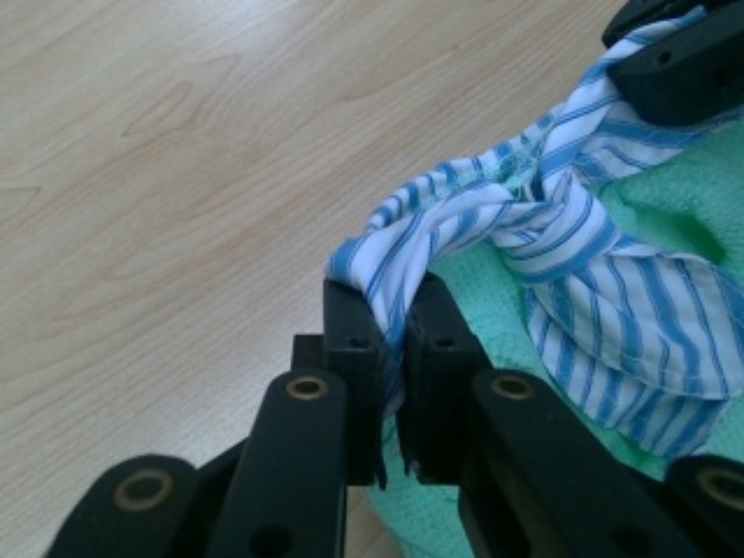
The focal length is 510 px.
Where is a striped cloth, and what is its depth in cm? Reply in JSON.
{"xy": [652, 333], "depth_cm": 9.9}
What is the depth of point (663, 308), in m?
0.099
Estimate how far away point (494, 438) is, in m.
0.062
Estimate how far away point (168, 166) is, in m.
0.197
